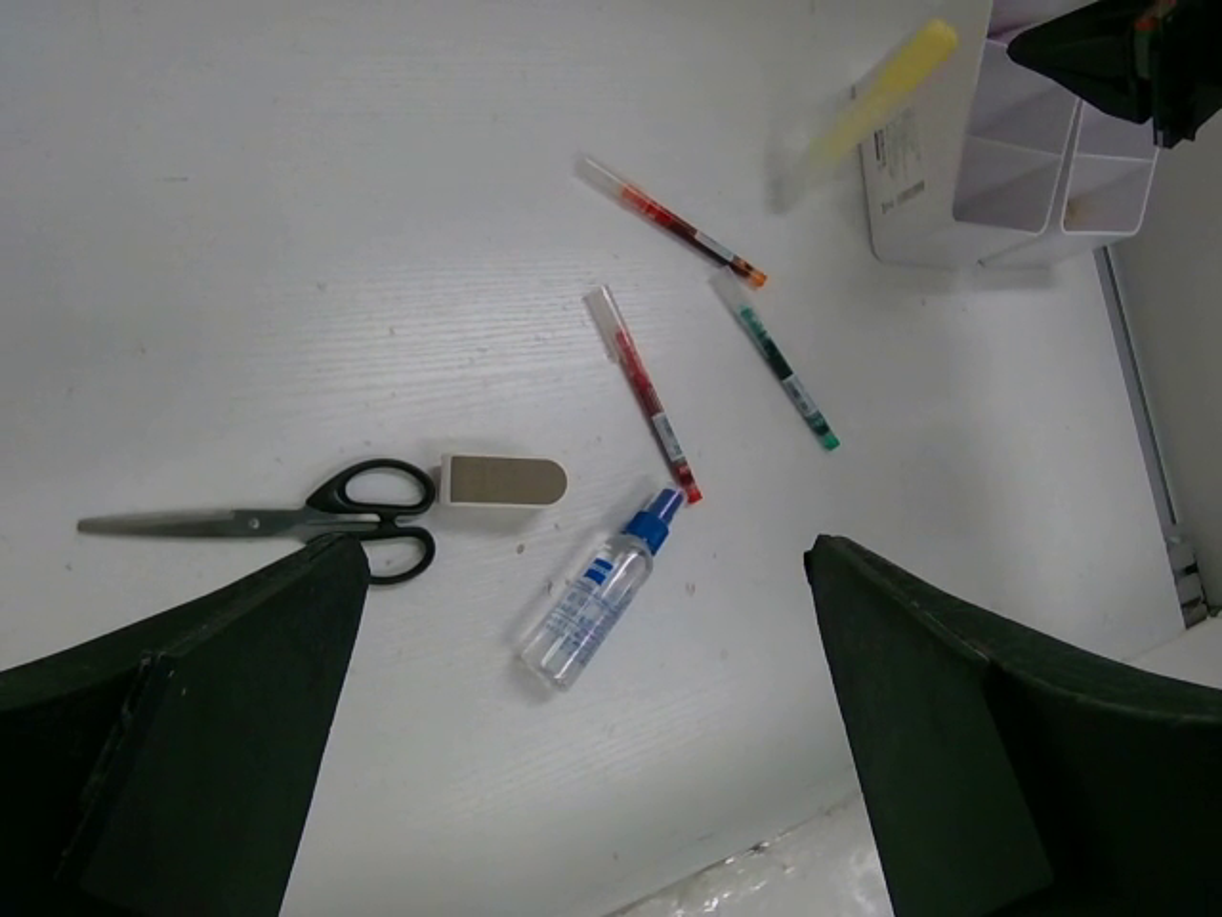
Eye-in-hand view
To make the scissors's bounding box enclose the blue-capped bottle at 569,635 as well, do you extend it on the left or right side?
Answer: right
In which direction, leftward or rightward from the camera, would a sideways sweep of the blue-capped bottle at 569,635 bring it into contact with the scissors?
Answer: leftward
